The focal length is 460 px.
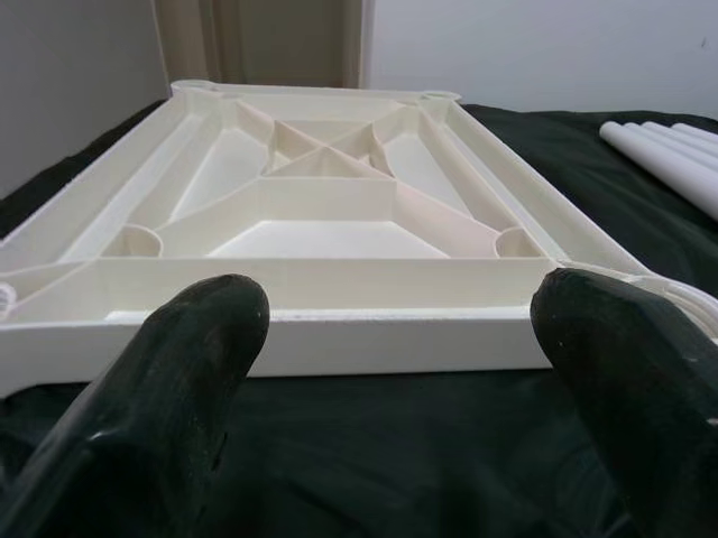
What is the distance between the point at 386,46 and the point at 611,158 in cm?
34.8

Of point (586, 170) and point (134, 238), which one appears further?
point (586, 170)

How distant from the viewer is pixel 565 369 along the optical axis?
0.288 feet

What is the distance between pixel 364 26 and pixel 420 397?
0.660m

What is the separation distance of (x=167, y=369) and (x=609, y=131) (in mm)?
655

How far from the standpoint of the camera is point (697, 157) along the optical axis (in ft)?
1.577

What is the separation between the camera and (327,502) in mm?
157

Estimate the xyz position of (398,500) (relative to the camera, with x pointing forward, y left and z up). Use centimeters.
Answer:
(15.9, -1.2, -8.2)

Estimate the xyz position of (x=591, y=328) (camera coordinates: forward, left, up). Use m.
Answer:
(0.079, -0.040, -0.011)

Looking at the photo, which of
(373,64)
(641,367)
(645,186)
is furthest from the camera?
(373,64)

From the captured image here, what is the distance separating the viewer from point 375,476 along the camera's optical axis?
16.4cm

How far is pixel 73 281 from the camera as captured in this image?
0.161 m

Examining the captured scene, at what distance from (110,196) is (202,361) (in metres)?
0.209

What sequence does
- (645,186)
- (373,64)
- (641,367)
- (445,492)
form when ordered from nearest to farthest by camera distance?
1. (641,367)
2. (445,492)
3. (645,186)
4. (373,64)

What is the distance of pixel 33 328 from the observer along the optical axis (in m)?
0.140

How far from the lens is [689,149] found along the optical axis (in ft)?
1.657

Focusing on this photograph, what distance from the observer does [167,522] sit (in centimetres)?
6.2

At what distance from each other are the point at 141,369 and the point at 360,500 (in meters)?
0.122

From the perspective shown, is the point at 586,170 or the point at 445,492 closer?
the point at 445,492

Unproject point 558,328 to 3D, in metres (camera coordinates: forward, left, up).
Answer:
(0.090, -0.038, -0.012)

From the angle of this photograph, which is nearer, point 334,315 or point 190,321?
point 190,321

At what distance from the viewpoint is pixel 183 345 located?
68 millimetres

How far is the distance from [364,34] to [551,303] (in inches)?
27.75
